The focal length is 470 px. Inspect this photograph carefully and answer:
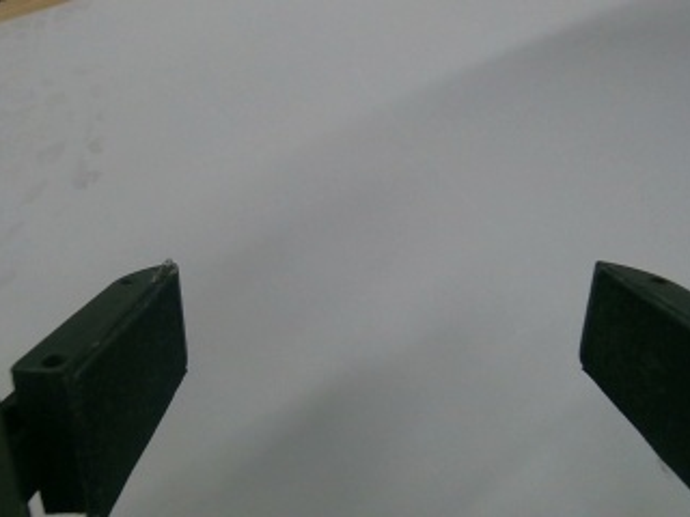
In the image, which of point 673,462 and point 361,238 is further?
point 361,238

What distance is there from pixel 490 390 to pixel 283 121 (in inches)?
5.94

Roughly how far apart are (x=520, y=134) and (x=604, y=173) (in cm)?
3.8

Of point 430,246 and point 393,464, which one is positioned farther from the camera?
point 430,246

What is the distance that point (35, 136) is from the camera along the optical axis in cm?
22.4

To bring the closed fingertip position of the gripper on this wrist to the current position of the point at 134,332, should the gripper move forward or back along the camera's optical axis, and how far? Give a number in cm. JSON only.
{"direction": "back", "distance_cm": 3.8}

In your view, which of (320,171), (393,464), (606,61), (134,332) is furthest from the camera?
(606,61)

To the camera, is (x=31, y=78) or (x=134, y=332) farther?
(x=31, y=78)

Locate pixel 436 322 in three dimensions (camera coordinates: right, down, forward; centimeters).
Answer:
(3.0, 2.1, 15.6)

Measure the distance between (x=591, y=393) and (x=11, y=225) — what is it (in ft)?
0.738

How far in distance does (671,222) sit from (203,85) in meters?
0.221

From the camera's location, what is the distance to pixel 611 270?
3.55 inches

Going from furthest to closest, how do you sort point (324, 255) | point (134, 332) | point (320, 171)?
1. point (320, 171)
2. point (324, 255)
3. point (134, 332)

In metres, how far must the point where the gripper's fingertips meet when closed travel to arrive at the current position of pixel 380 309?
0.048

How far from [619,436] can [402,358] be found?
0.064 meters

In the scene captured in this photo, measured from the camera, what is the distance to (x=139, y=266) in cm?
17.5

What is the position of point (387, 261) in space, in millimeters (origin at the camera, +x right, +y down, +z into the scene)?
(15, 1, 172)

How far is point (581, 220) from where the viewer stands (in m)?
0.179

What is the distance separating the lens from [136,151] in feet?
0.702

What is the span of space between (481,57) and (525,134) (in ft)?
0.208

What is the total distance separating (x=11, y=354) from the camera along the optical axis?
0.511ft

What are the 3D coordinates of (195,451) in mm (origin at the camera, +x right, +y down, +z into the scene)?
(-44, 56, 135)

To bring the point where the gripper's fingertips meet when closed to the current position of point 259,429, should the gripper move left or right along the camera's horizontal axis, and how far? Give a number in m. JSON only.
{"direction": "left", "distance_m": 0.032}

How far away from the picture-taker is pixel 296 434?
13.6 centimetres

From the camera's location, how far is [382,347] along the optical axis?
151mm

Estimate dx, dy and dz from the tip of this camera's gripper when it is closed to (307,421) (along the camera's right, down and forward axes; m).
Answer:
(-0.018, 0.041, 0.025)

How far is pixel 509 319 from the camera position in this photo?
0.155 metres
